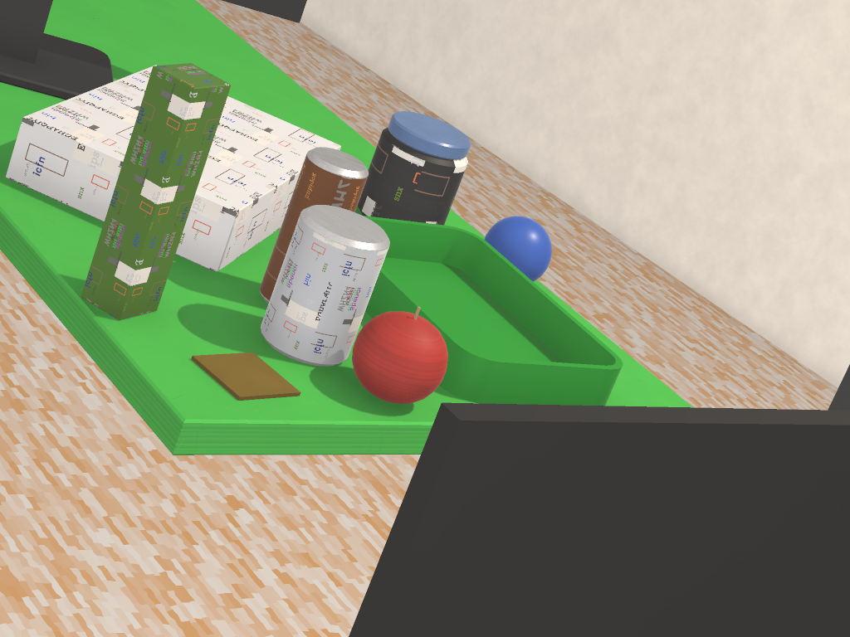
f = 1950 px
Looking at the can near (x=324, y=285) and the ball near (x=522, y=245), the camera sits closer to the can.
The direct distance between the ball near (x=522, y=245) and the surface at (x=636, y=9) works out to 3.29 metres.
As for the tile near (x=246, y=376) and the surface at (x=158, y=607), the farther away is the surface at (x=158, y=607).
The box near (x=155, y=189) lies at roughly 1.45 metres from the camera.
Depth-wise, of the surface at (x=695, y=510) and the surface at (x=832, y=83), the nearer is the surface at (x=695, y=510).
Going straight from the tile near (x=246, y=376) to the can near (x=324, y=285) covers 0.10 metres.
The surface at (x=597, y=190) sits 5.10 metres from the camera.
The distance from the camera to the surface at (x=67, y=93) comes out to 1.90 metres.
